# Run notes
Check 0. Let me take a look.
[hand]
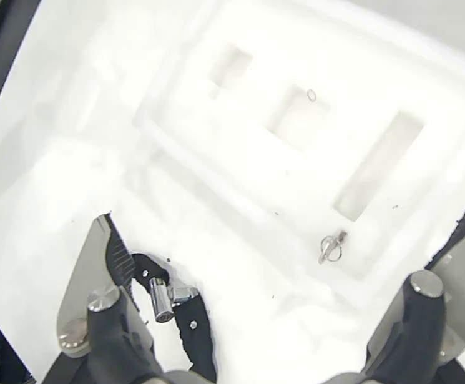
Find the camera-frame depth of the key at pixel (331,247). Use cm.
23.8
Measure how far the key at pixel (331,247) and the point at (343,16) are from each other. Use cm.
19.4
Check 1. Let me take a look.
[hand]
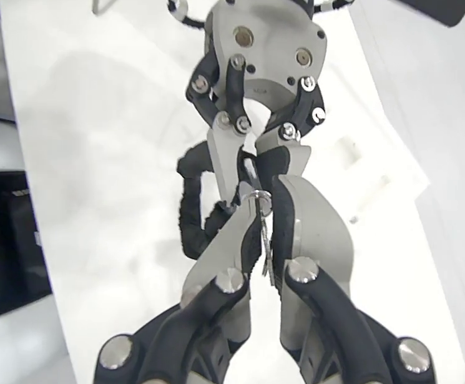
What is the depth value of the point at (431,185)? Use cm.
127.8
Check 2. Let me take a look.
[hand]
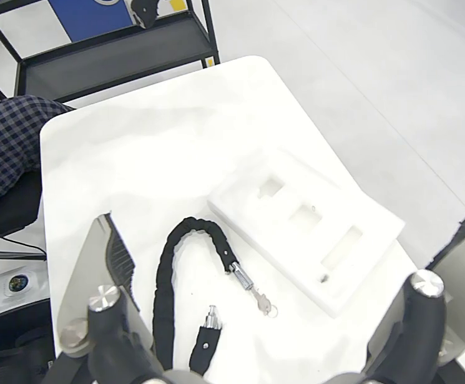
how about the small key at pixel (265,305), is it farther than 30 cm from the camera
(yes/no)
yes
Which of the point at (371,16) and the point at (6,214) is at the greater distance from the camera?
point at (371,16)
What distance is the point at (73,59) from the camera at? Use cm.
128.5
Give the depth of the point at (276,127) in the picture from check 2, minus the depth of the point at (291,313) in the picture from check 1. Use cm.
59.5
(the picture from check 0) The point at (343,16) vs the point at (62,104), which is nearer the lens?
point at (343,16)
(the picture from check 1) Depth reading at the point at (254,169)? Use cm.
19.1
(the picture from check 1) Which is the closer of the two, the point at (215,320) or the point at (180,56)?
point at (215,320)
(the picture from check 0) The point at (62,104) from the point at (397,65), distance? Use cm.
46.0
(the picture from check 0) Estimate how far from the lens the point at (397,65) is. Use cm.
22.2
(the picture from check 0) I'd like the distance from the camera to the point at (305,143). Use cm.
26.3
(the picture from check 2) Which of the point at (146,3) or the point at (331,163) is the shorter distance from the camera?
point at (146,3)
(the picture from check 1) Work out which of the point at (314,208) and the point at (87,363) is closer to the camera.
point at (314,208)
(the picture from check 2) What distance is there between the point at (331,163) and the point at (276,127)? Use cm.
15.4
